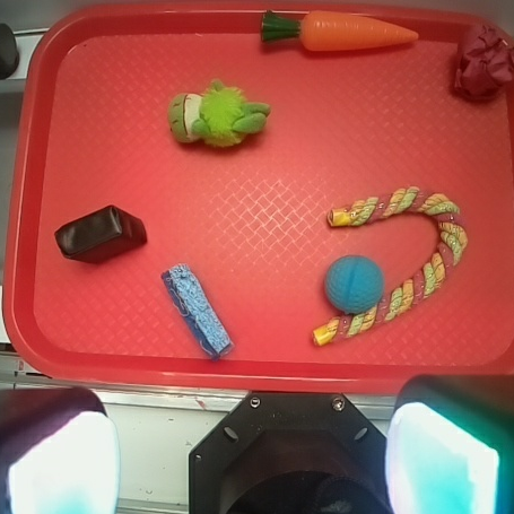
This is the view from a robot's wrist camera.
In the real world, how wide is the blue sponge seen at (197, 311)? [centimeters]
Edge to edge, the blue sponge seen at (197, 311) spans 2.1 centimeters.

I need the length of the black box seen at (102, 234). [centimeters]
Judging from the image, the black box seen at (102, 234) is about 6.0 centimeters long.

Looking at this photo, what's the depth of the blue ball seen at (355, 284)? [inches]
The z-distance from the camera to the blue ball seen at (355, 284) is 10.3 inches.

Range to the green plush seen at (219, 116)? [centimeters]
The distance from the camera to the green plush seen at (219, 116) is 26.8 centimeters.

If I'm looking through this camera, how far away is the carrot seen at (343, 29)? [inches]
Looking through the camera, the carrot seen at (343, 29) is about 11.3 inches away.

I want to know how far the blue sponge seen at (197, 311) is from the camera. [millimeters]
The distance from the camera to the blue sponge seen at (197, 311) is 264 millimeters.

